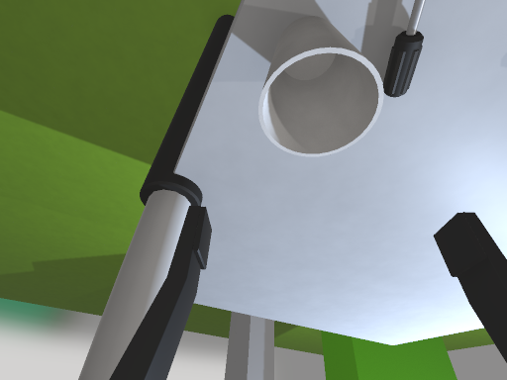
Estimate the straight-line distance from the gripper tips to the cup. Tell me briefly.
17.2 cm.
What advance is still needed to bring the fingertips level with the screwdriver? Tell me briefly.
The screwdriver: 16.9 cm.
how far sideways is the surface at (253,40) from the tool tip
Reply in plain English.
3.5 cm to the left to line up with the surface at (253,40).
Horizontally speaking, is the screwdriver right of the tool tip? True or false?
True.
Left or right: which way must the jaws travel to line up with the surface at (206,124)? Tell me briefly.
Left.
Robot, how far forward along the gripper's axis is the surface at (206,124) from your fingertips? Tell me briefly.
19.1 cm more.
